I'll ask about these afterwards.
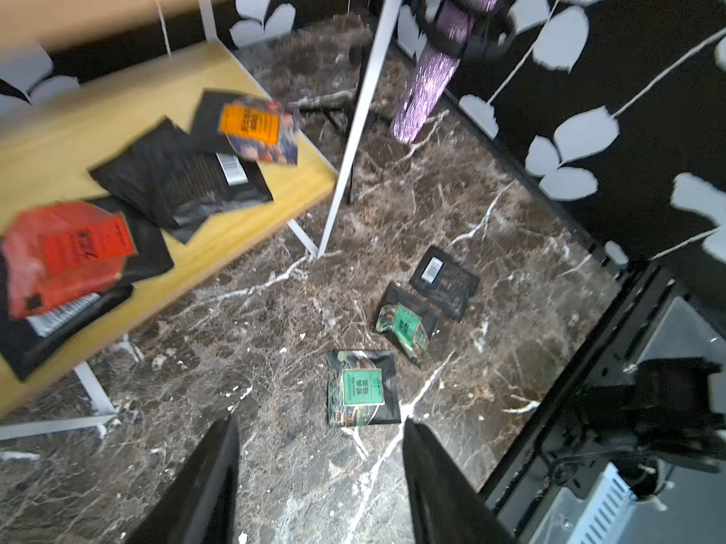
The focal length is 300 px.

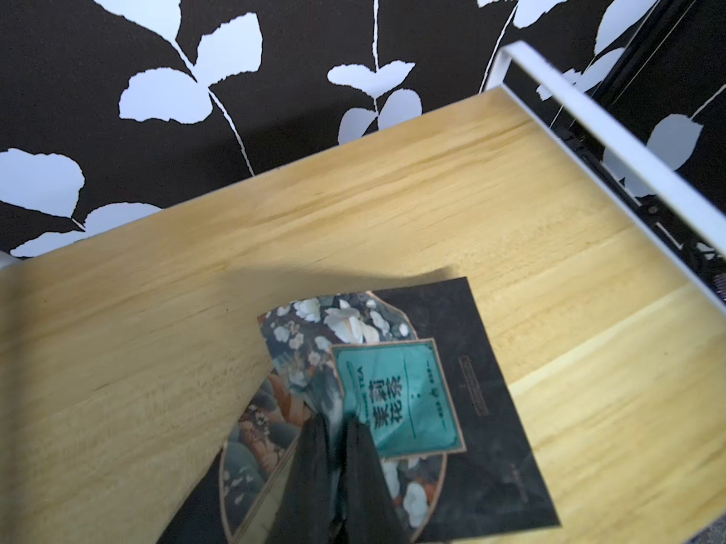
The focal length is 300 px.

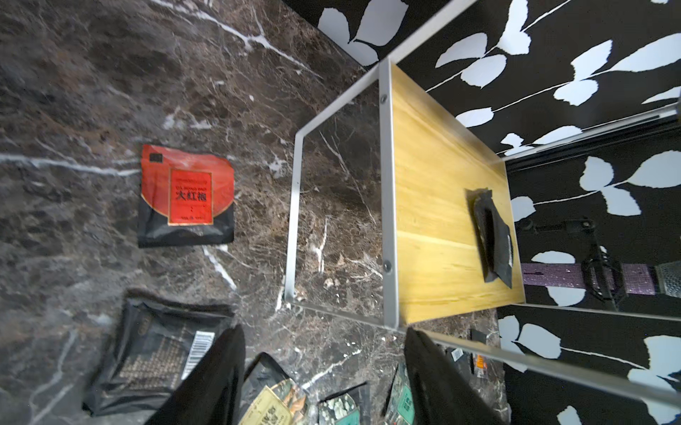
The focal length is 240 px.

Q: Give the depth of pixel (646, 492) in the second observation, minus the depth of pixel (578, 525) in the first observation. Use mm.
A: -278 mm
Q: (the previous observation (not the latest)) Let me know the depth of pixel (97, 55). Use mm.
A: 262 mm
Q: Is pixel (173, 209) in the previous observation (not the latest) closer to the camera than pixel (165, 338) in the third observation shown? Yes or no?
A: Yes
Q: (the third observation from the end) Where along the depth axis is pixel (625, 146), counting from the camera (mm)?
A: 535 mm
